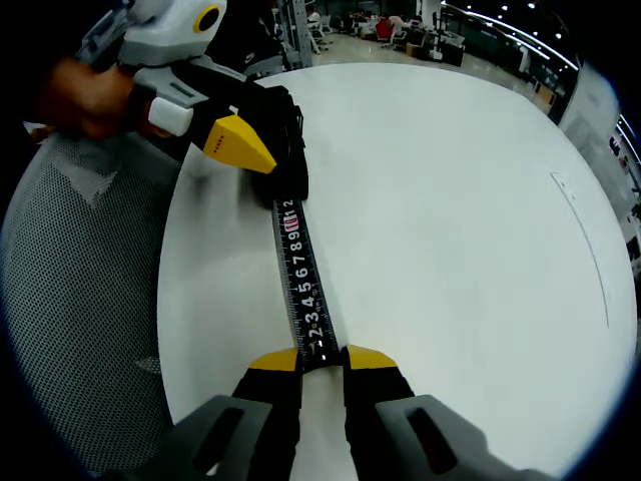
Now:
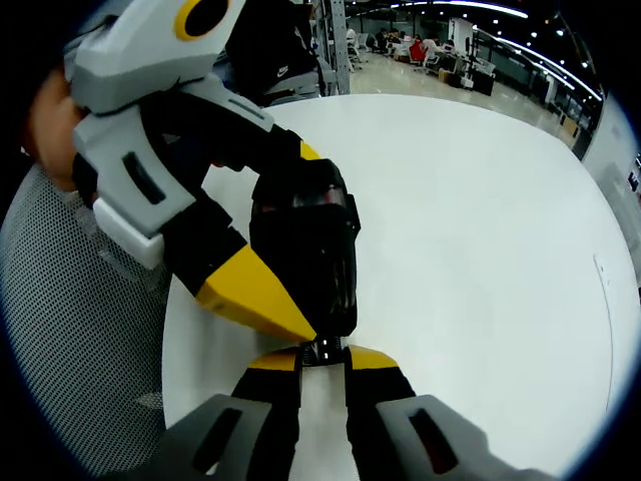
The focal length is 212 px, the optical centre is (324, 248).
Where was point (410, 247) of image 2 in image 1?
[354, 149]
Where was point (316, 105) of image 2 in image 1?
[284, 79]
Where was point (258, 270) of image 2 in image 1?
[242, 124]
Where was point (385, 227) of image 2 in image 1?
[334, 141]
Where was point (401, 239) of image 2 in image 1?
[346, 146]
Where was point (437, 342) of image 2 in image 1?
[384, 204]
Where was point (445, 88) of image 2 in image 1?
[413, 62]
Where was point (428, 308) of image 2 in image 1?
[372, 183]
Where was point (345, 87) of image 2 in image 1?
[309, 66]
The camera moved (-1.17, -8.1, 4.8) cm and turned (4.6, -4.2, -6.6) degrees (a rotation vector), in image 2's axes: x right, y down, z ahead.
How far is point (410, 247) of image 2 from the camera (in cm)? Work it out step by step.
Same point in image 1: (354, 149)
Lens distortion: too large to triangulate
Depth by eye ≈ 16.2 cm
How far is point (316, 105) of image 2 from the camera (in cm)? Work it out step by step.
Same point in image 1: (284, 79)
Lens distortion: too large to triangulate
Depth by eye ≈ 33.1 cm
